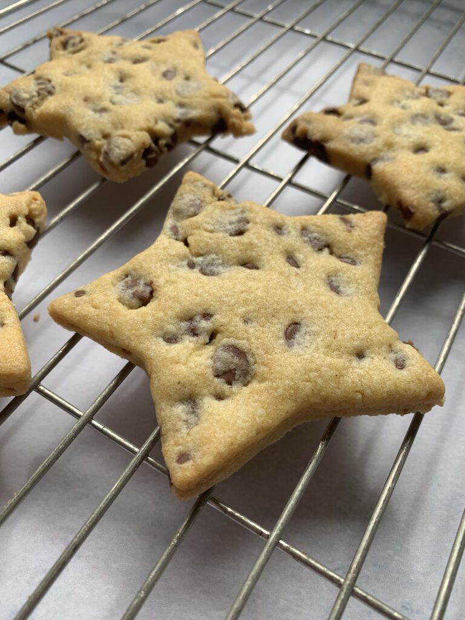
The physical length of the shortbread biscuit at pixel x=250, y=327 comes to roughly 83 mm.
Seen from the camera, the shortbread biscuit at pixel x=250, y=327 lies at a depth of 192 mm.
As the crow flies, the chocolate chip at pixel x=232, y=365 to the shortbread biscuit at pixel x=250, y=327 is 10 mm.
